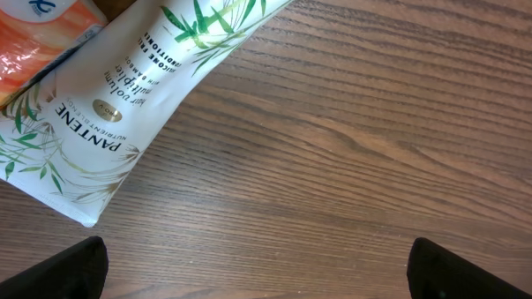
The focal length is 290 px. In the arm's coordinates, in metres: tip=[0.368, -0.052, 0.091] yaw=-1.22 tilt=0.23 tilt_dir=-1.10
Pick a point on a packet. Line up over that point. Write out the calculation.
Packet: at (32, 27)
Going straight down, the gripper lands at: (217, 140)
Offset right in the picture ≈ -0.075 m
Offset up in the picture ≈ 0.068 m
Picture right, in the arm's axes = (cos(yaw), sin(yaw)) = (cos(-1.22), sin(-1.22)) = (0.344, -0.939)
Picture up, in the arm's axes = (-sin(yaw), cos(yaw)) = (0.939, 0.344)
Move = offset right * picture right + offset up * picture up = -0.075 * (0.344, -0.939) + 0.068 * (0.939, 0.344) = (0.038, 0.094) m
New position = tip + move = (0.368, -0.052) + (0.038, 0.094) = (0.406, 0.042) m
Length of the move = sqrt(0.038^2 + 0.094^2) = 0.101 m
Lined up before the move (within 0.02 m)? 0.101 >= 0.02, so no
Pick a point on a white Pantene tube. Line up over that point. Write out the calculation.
White Pantene tube: at (63, 143)
Going straight down, the gripper lands at: (217, 140)
Offset right in the picture ≈ -0.075 m
Offset up in the picture ≈ 0.019 m
Picture right, in the arm's axes = (cos(yaw), sin(yaw)) = (cos(-1.22), sin(-1.22)) = (0.344, -0.939)
Picture up, in the arm's axes = (-sin(yaw), cos(yaw)) = (0.939, 0.344)
Move = offset right * picture right + offset up * picture up = -0.075 * (0.344, -0.939) + 0.019 * (0.939, 0.344) = (-0.008, 0.077) m
New position = tip + move = (0.368, -0.052) + (-0.008, 0.077) = (0.360, 0.025) m
Length of the move = sqrt((-0.008)^2 + 0.077^2) = 0.077 m
Lined up before the move (within 0.02 m)? 0.077 >= 0.02, so no
